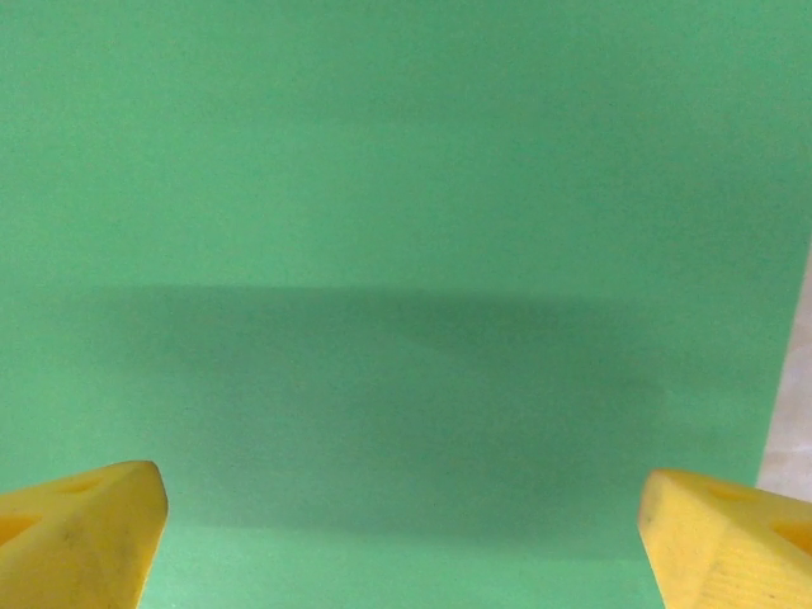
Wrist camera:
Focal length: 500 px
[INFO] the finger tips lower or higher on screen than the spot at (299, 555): higher
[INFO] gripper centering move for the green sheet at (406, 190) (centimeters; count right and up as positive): (0.1, 4.9)
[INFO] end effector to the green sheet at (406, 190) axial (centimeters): 3.1
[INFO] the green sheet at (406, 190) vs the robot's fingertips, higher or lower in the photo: higher
